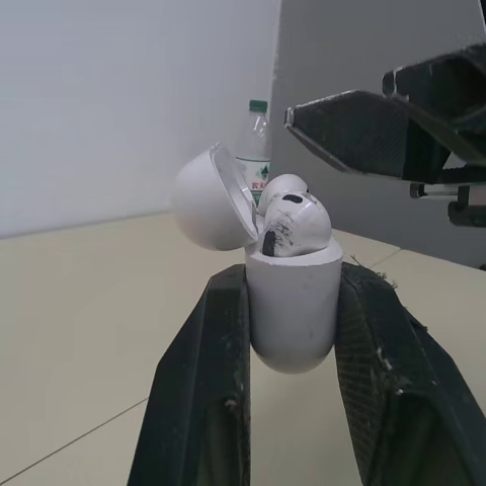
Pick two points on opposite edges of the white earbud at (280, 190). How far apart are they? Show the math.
Physical size ~ 1.1 cm
Opposite edges: (259, 202), (301, 179)
Size in pixels = sqrt((301 - 259)**2 + (202 - 179)**2) = 48 px
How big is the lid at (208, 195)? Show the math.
Physical size ~ 1.9 cm
Opposite edges: (192, 160), (233, 249)
Size in pixels = sqrt((233 - 192)**2 + (249 - 160)**2) = 98 px
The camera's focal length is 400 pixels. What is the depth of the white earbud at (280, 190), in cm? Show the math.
Depth = focal length * physical size / size in pixels = 400 * 1.1 / 48 = 9.2 cm
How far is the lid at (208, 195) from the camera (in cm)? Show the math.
Depth = focal length * physical size / size in pixels = 400 * 1.9 / 98 = 7.8 cm
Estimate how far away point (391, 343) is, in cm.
6.4
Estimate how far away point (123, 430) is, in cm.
24.9
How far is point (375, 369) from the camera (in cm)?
6.3
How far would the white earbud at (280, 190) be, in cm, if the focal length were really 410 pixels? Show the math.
Depth = focal length * physical size / size in pixels = 410 * 1.1 / 48 = 9.4 cm
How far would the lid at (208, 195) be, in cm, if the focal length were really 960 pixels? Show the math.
Depth = focal length * physical size / size in pixels = 960 * 1.9 / 98 = 18.6 cm
